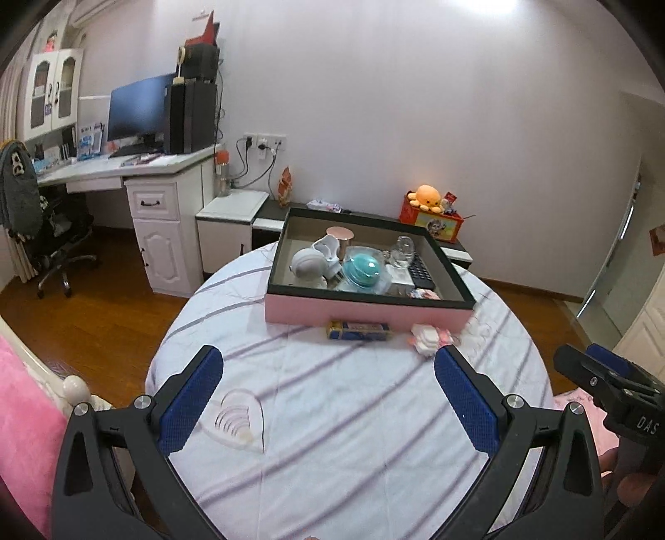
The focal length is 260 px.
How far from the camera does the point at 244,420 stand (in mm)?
201

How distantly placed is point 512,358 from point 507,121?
5.239 ft

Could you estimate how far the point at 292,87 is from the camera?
3.613ft

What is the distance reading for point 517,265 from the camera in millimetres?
1700

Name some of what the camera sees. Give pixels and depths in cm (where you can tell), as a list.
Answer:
- shallow pink tray (366,310): 30.4 cm
- teal round case (364,268): 32.7 cm
- striped bed (333,416): 22.2 cm
- clear heart-shaped dish (239,418)

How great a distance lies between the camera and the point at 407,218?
138.8 cm

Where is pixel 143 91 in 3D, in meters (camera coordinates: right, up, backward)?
(-1.054, 1.049, -0.894)

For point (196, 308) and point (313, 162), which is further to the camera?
point (313, 162)

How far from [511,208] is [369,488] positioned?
6.332 feet

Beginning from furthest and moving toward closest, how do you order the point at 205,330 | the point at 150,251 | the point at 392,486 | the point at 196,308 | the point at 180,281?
the point at 180,281, the point at 150,251, the point at 196,308, the point at 205,330, the point at 392,486

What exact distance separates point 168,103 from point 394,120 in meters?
1.17

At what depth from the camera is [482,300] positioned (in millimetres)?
412

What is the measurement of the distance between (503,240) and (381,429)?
1916mm

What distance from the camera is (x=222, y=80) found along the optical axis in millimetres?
1046

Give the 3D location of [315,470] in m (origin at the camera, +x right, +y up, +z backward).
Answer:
(-0.009, -0.170, -0.173)

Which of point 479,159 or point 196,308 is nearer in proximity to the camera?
point 196,308

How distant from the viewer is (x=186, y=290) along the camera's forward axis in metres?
1.23

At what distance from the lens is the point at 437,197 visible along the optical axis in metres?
1.24
